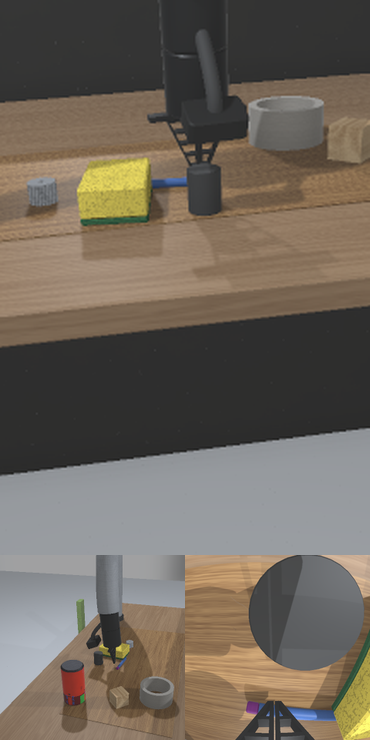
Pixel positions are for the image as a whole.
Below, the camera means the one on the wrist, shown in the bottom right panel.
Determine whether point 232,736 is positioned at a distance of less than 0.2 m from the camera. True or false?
True
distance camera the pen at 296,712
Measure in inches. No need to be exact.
Approximately 4 in
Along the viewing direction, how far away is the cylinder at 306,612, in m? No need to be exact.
Approximately 0.03 m
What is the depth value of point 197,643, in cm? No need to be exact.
Approximately 8 cm
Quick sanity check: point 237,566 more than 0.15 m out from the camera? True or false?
False
